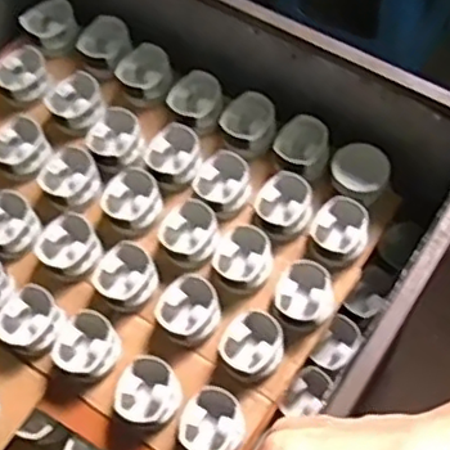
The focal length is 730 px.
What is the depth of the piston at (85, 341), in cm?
90.9
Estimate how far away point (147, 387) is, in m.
0.851
